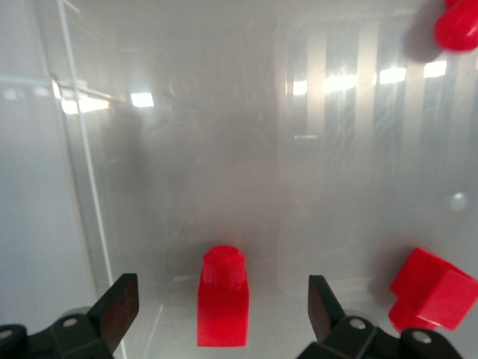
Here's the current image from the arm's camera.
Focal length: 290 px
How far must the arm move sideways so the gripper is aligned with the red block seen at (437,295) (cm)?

right 13.4

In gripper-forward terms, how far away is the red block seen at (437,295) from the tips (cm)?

1.6

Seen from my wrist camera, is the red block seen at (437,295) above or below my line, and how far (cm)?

down 1.0

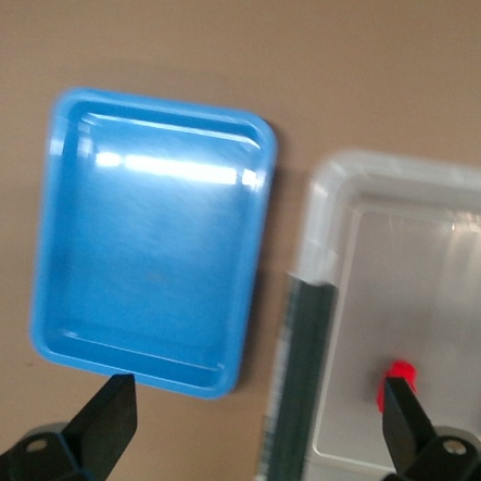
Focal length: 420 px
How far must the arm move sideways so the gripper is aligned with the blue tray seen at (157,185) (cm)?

left 14.3

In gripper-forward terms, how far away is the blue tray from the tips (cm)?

34.9

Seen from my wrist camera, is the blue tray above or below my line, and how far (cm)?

up 9.9

